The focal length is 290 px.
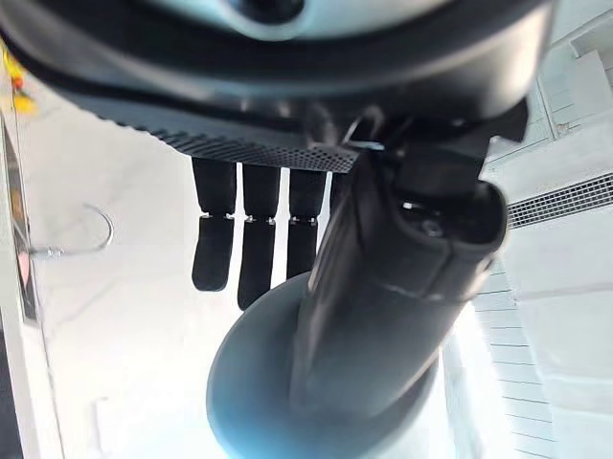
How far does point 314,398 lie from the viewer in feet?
0.22

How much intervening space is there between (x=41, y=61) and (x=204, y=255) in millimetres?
108

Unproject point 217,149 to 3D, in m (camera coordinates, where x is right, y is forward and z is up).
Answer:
(-0.028, 0.080, 0.025)

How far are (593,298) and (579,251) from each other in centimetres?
18.3

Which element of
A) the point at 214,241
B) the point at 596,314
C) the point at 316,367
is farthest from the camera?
the point at 596,314

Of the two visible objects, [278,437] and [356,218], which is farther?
[278,437]

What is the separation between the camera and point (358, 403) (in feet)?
0.21

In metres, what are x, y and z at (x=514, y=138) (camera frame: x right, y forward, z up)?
(0.032, 0.047, 0.017)

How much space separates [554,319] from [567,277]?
0.616 ft

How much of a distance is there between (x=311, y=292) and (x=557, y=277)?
1.46 meters

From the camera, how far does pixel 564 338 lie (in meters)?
1.17

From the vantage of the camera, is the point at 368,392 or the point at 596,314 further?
the point at 596,314

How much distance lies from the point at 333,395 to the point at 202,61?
6.7 centimetres

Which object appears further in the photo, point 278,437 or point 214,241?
point 214,241

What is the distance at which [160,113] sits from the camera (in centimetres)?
4.7

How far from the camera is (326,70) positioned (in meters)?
0.04

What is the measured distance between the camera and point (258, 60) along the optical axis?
0.04 metres

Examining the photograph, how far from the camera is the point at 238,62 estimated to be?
41mm

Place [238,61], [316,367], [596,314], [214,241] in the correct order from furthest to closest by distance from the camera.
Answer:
[596,314] > [214,241] > [316,367] > [238,61]

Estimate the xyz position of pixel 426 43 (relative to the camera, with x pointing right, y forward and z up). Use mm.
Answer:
(14, 39, 26)

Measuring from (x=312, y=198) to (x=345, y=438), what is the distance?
91 mm

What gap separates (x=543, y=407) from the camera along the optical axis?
1.26 m

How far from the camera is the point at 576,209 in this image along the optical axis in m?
1.09
